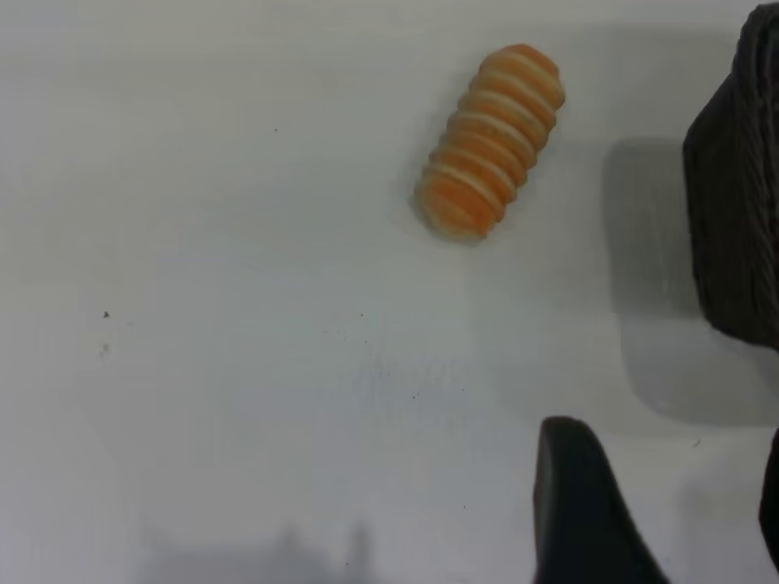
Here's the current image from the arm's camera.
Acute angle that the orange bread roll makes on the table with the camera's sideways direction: 61°
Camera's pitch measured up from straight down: 19°
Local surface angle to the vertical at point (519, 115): 78°
